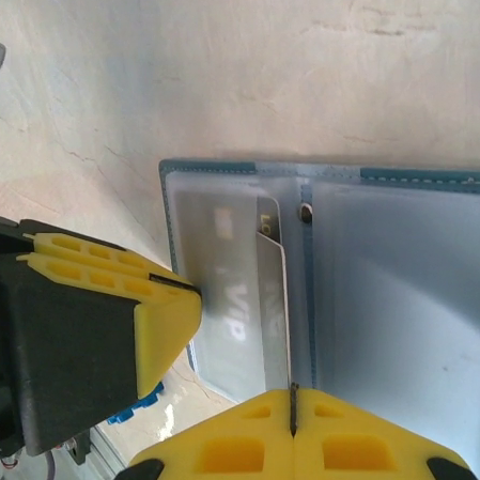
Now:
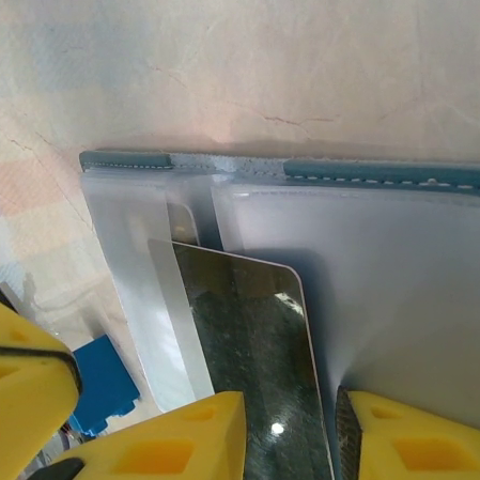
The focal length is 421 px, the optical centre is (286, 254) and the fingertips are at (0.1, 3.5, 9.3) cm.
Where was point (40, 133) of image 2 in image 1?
[108, 146]
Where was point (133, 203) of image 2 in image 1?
[222, 198]
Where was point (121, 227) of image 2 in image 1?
[202, 218]
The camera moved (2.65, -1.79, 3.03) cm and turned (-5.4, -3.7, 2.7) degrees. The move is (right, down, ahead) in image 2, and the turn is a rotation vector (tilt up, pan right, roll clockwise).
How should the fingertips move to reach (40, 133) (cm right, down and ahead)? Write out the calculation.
Same point in image 1: (108, 146)
Lens distortion: small
Corrected for the turn = (108, 146) rotated by (5.4, 3.7, -2.7) degrees = (129, 114)
Parallax in x = 129 - 40 = 89 px
Pixels from centre = 129 - 286 = -157 px
Depth = (focal length × move right - pixels from centre × move ahead) / parallax = (421 × 2.65 - (-157) × 3.03) / 89 = (1115.65 - (-475.71)) / 89 = 1591.36 / 89 = 17.9 cm
Right of the camera ≈ -10.6 cm
Down from the camera ≈ -5.3 cm
Offset = (right, down, depth) - fingertips = (-10.6, -5.3, 17.9) - (0.1, 3.5, 9.3) = (-10.7, -8.8, 8.6) cm
If I closed now, would that point be between the fingertips? no
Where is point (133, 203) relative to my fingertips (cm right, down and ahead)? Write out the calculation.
Same point in image 1: (222, 198)
Lens distortion: small
Corrected for the turn = (222, 198) rotated by (5.4, 3.7, -2.7) degrees = (245, 160)
Parallax in x = 245 - 133 = 112 px
Pixels from centre = 245 - 286 = -41 px
Depth = (focal length × move right - pixels from centre × move ahead) / parallax = (421 × 2.65 - (-41) × 3.03) / 112 = (1115.65 - (-124.23)) / 112 = 1239.88 / 112 = 11.1 cm
Right of the camera = (x - centre x) × depth / focal length = (133 - 286) × 11.1 / 421 = -4.0 cm
Down from the camera = (y - centre y) × depth / focal length = (203 - 254) × 11.1 / 421 = -1.3 cm
Offset = (right, down, depth) - fingertips = (-4.0, -1.3, 11.1) - (0.1, 3.5, 9.3) = (-4.1, -4.8, 1.8) cm
If I closed now, would that point be between the fingertips? no
